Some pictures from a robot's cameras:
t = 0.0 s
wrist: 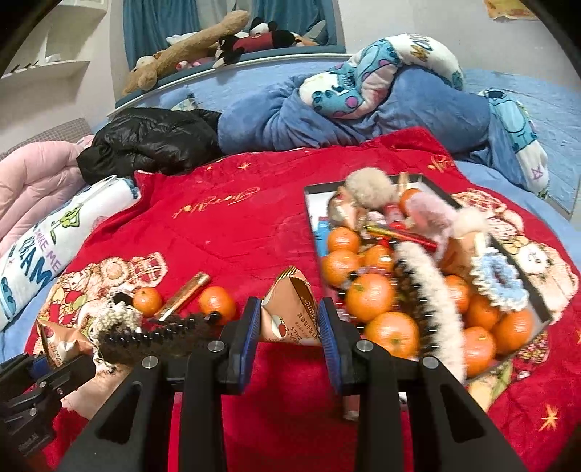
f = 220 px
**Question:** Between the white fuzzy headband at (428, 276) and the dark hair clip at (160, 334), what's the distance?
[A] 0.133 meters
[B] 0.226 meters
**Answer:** B

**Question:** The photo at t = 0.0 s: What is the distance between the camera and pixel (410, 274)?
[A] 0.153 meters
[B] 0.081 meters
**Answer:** A

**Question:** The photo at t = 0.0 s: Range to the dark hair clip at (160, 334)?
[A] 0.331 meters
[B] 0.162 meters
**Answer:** B

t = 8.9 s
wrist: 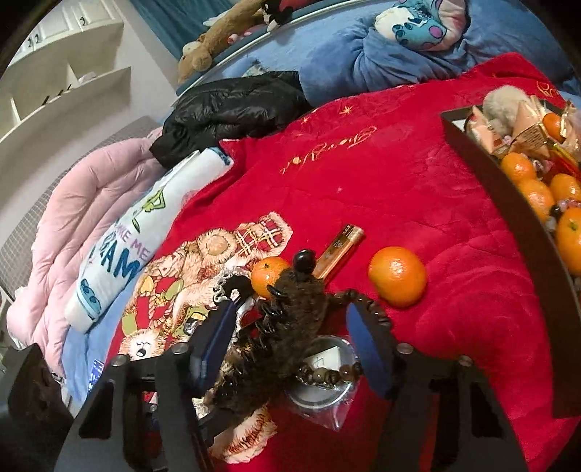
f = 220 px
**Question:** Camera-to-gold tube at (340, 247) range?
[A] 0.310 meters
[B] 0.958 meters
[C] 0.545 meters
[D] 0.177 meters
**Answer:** D

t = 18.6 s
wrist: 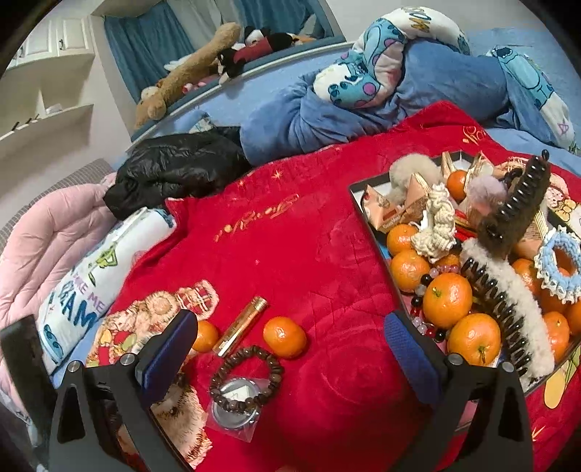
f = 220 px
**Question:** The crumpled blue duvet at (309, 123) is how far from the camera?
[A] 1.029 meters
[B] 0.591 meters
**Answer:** B

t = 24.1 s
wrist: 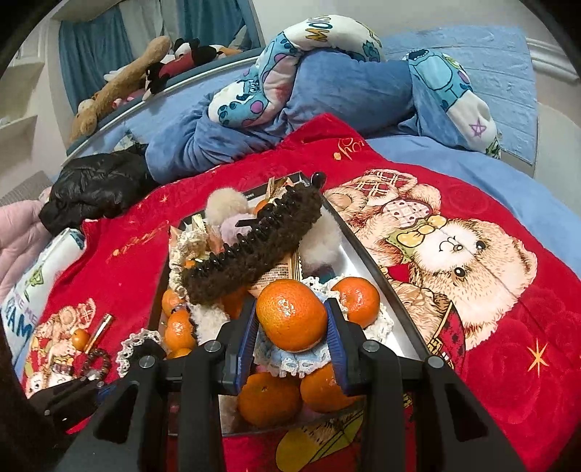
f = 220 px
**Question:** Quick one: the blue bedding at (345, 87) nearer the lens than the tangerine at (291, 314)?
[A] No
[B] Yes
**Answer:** A

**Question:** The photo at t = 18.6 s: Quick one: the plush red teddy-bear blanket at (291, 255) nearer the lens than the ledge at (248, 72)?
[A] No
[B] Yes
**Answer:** B

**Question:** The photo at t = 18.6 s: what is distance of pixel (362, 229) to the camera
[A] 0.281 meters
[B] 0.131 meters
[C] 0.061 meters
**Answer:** A

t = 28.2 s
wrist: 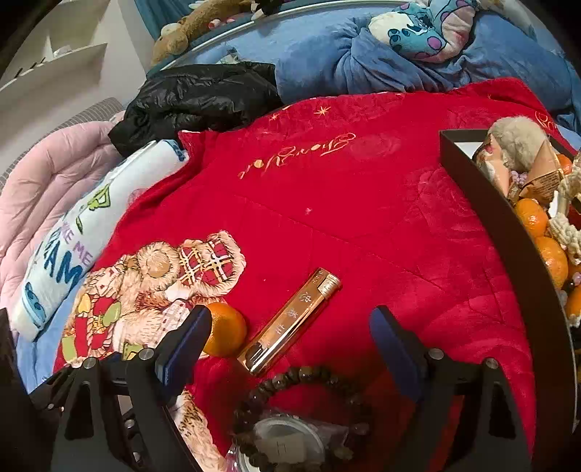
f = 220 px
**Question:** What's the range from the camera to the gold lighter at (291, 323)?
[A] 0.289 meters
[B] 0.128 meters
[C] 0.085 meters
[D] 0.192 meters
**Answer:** B

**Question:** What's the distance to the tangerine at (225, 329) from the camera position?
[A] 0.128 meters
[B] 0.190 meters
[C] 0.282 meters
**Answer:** A

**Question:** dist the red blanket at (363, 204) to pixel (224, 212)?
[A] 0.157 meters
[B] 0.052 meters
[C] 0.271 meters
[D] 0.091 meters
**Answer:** A

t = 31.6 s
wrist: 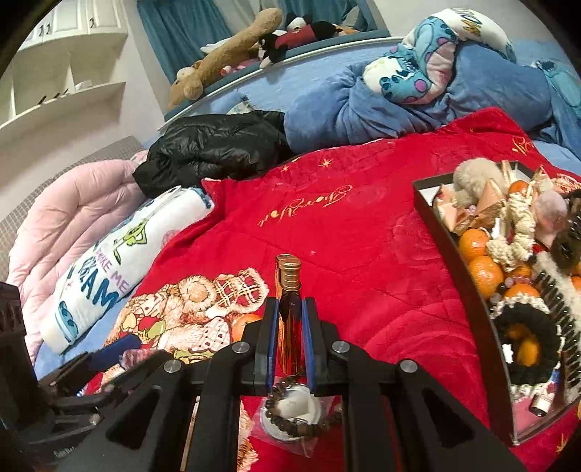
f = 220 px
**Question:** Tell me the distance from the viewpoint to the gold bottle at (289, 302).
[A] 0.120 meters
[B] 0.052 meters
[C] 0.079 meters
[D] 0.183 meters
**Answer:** A

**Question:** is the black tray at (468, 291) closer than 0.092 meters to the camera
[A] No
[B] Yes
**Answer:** A

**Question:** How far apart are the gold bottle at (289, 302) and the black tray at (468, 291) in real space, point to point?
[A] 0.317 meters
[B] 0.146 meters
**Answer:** B

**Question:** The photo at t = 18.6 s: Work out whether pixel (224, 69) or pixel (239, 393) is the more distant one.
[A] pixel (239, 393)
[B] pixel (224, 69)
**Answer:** B

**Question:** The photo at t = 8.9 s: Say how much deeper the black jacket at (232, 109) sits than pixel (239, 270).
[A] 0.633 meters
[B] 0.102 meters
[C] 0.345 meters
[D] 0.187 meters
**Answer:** C

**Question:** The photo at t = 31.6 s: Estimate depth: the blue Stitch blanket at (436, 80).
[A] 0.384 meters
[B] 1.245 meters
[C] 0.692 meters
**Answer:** A

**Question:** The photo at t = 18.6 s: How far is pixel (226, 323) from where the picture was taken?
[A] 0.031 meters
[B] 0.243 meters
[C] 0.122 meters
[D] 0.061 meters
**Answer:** B

